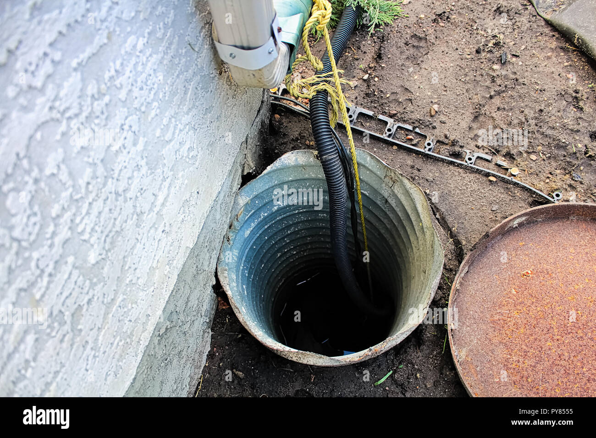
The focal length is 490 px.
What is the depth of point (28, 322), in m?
0.65
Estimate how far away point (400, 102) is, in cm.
150.4
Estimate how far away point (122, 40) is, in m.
0.74
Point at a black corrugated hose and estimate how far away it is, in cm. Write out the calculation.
Position in the image: (338, 168)
Edges: (345, 9), (361, 309)
Size in the image = √((361 - 345)² + (309 - 9)²) = 300 px
Real size ≈ 68.9 cm
Depth = focal length · real size / size in the image = 490 · 68.9 / 300 = 112.5 cm
